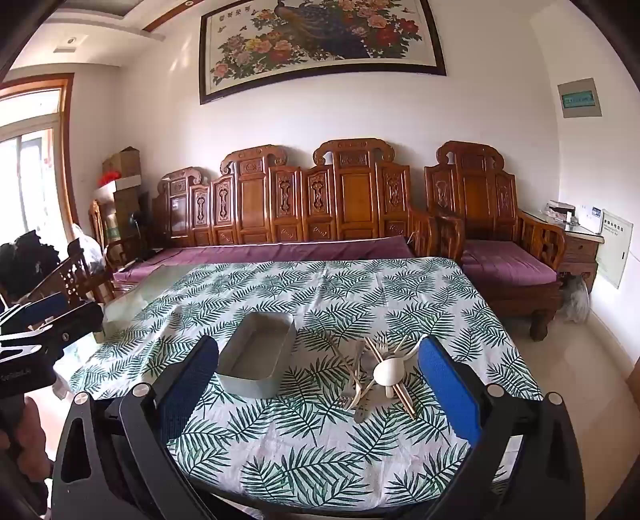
[request] From the camera, how far is the white spoon @ (387, 370)? Reply in plain English.
[reply] From the lens, the white spoon @ (387, 370) is about 39.9 cm away.
[request] In this picture, how far from the camera is the spot at (520, 258)? Reply in plain English.
[reply] Along the camera's viewing axis, the spot at (520, 258) is 102.0 cm out.
[request] Identify the one closer to the camera: the table @ (320, 288) or the grey rectangular metal tray @ (224, 376). Reply in plain English.
[reply] In the depth comparison of the table @ (320, 288) and the grey rectangular metal tray @ (224, 376), the closer one is the grey rectangular metal tray.
